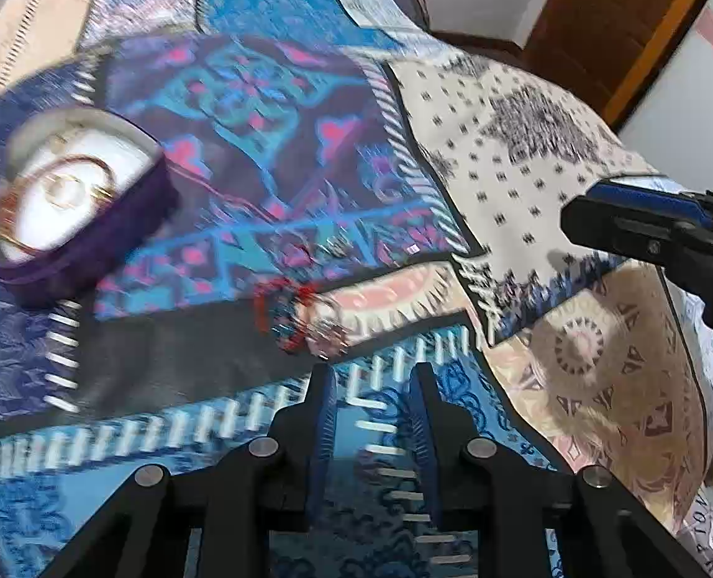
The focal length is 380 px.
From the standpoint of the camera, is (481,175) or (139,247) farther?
(481,175)

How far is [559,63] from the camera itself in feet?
5.059

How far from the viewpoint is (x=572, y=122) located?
10.10 inches

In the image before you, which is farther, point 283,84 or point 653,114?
point 653,114

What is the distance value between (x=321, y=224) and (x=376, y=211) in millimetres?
33

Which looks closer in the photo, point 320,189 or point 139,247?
point 139,247

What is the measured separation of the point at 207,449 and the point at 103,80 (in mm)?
231

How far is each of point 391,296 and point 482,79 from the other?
0.752ft

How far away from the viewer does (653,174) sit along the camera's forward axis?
0.229 metres

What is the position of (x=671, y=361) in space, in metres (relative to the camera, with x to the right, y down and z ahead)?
(0.175, 0.042, 0.157)

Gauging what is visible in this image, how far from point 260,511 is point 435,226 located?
176mm

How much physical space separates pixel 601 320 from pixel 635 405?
2.08 inches

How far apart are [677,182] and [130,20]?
1.301m

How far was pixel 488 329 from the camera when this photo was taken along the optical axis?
0.609 ft

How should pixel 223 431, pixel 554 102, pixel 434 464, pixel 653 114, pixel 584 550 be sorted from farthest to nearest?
1. pixel 653 114
2. pixel 554 102
3. pixel 223 431
4. pixel 434 464
5. pixel 584 550

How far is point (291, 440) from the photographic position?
83mm

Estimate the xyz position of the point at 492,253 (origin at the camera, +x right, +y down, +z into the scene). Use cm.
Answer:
(7.8, -2.0, 20.9)

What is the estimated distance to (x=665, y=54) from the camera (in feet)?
2.168

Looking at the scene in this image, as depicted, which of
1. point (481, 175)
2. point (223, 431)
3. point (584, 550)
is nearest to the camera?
point (584, 550)

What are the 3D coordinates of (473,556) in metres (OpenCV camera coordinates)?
(0.042, 0.099, 0.110)

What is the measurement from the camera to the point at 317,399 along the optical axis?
10.0cm

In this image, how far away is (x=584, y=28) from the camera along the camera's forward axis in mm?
1308

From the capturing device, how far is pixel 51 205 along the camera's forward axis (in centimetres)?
13.1
